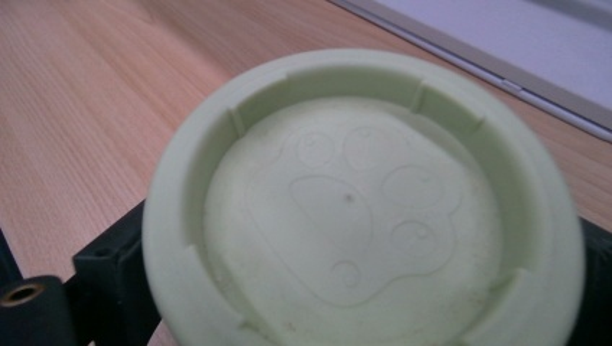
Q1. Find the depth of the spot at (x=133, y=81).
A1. 18.4cm

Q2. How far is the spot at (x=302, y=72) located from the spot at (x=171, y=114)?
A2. 11.5cm

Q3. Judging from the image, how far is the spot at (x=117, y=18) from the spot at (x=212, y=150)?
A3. 21.3cm

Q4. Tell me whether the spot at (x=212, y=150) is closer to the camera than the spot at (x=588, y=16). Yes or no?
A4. yes

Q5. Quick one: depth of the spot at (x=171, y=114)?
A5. 16.9cm

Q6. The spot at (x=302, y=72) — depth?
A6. 8.0cm

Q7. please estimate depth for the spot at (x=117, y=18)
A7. 22.1cm

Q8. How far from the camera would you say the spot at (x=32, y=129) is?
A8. 16.6cm

